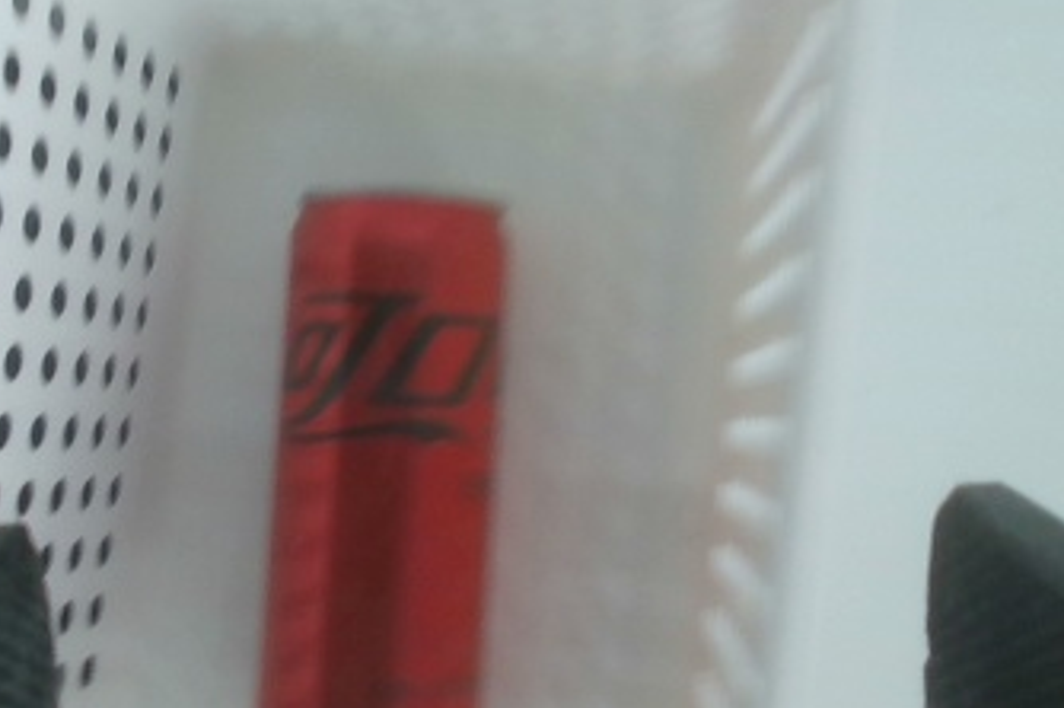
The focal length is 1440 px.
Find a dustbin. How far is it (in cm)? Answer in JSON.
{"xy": [17, 243], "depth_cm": 29.9}
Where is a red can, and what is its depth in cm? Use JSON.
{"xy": [387, 502], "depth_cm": 31.6}
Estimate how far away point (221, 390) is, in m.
0.383
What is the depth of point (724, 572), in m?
0.352
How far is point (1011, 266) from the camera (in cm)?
36.4
